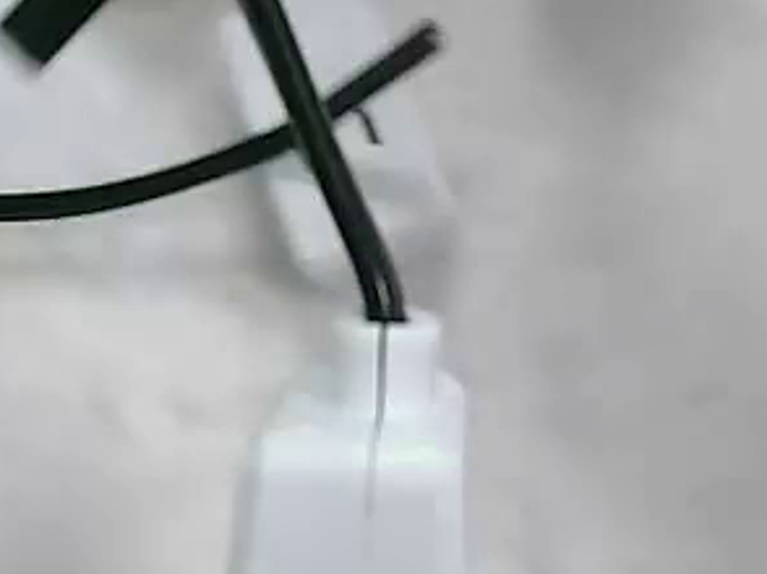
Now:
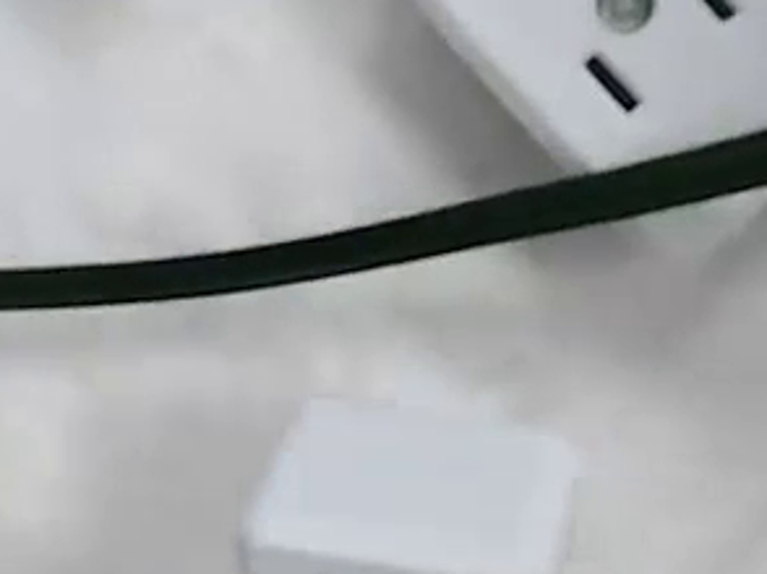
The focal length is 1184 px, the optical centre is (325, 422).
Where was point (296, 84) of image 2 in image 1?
[119, 101]
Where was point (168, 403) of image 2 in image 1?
[22, 294]
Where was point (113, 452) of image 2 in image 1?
out of view
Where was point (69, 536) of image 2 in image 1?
out of view
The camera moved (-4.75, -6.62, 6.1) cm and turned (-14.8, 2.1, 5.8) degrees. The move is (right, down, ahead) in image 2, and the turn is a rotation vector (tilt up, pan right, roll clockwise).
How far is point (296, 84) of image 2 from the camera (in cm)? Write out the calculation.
In image 1: (119, 101)
Lens distortion: small
Without the rotation = (119, 101) rotated by (14.8, -2.1, -5.8) degrees = (-4, -236)
Disparity in y = -236 - 84 = -320 px
Pixels from centre = -236 - 422 = -658 px
Depth = (focal length × move down - pixels from centre × move ahead) / disparity = (1184 × (-6.62) - (-658) × 6.1) / (-320) = (-7838.08 - (-4013.8)) / (-320) = -3824.28 / (-320) = 12.0 cm
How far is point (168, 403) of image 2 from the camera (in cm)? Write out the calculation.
In image 1: (22, 294)
Lens distortion: small
Without the rotation = (22, 294) rotated by (14.8, -2.1, -5.8) degrees = (-74, 3)
Disparity in y = 3 - 403 = -400 px
Pixels from centre = 3 - 422 = -419 px
Depth = (focal length × move down - pixels from centre × move ahead) / disparity = (1184 × (-6.62) - (-419) × 6.1) / (-400) = (-7838.08 - (-2555.9)) / (-400) = -5282.18 / (-400) = 13.2 cm
